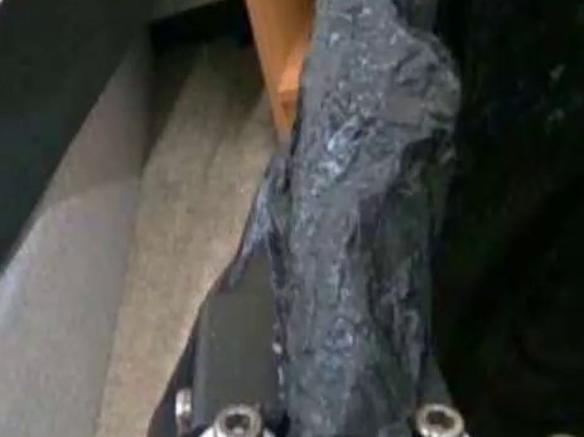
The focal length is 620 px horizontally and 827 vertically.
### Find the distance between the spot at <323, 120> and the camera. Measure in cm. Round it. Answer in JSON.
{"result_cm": 11}

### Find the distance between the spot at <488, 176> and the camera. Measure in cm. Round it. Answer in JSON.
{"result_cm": 18}

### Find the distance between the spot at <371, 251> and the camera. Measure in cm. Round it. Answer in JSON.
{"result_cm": 10}

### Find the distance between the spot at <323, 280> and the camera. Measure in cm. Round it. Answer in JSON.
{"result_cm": 10}

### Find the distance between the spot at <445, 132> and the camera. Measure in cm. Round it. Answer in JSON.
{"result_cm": 12}

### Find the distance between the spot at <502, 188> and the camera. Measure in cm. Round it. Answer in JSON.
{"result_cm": 19}

